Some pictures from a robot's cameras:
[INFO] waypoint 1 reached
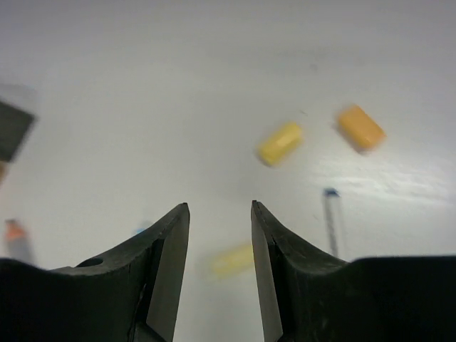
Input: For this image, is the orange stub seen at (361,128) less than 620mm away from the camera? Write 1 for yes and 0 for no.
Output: 1
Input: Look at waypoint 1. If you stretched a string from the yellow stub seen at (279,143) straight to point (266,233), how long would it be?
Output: Roughly 186mm.
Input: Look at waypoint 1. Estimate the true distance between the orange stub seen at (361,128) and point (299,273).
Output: Roughly 234mm.
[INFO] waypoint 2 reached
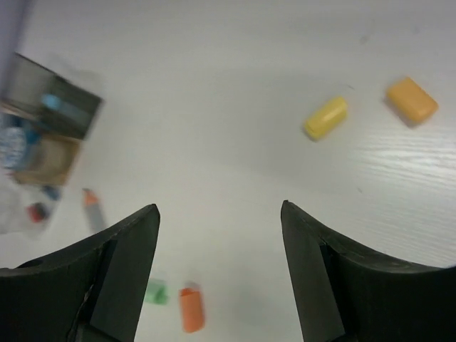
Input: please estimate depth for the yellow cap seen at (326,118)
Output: Roughly 271mm.
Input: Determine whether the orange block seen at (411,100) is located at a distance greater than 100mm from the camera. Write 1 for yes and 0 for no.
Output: 1
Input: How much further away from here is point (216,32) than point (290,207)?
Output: Roughly 222mm.
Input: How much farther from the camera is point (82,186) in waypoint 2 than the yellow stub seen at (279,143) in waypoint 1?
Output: 152mm.
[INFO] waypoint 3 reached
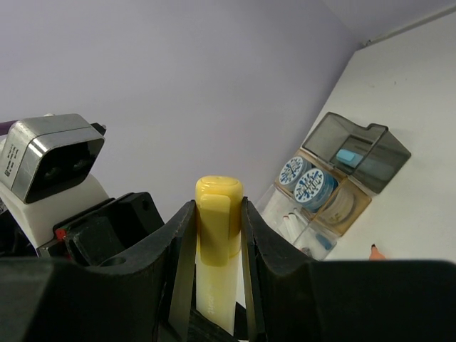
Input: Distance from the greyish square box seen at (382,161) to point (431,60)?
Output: Roughly 222mm.
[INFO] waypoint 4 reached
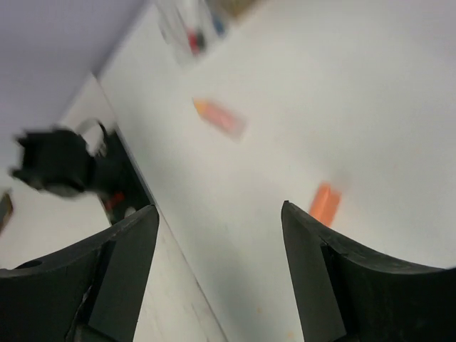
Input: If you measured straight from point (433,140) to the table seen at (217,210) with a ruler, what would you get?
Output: Roughly 239mm.
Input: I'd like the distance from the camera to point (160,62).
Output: Roughly 493mm.
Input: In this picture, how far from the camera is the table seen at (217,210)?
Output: Roughly 361mm.
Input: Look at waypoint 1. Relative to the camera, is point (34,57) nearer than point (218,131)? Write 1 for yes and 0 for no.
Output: 0
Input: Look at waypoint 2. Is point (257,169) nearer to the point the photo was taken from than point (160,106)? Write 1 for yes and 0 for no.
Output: 1
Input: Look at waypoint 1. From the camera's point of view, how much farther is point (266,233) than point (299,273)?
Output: Roughly 47mm.
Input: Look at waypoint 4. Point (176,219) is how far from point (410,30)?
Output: Roughly 349mm.
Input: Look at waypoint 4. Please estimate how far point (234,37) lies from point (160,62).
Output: Roughly 156mm.
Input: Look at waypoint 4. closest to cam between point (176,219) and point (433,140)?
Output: Point (433,140).
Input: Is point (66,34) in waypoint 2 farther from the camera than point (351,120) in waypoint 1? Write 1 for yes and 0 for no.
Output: 1
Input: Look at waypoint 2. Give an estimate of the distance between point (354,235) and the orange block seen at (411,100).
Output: Roughly 129mm.
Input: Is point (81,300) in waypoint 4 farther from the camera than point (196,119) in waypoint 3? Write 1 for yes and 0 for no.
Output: 0
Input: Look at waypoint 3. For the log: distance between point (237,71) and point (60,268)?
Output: Roughly 625mm.
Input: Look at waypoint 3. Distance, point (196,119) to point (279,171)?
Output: Roughly 230mm.
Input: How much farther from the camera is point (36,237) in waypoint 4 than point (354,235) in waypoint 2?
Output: 366mm.
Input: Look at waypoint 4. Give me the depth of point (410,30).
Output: Roughly 272mm.
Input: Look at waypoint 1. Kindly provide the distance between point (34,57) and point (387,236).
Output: Roughly 517mm.
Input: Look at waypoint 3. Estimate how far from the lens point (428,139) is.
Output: Roughly 381mm.
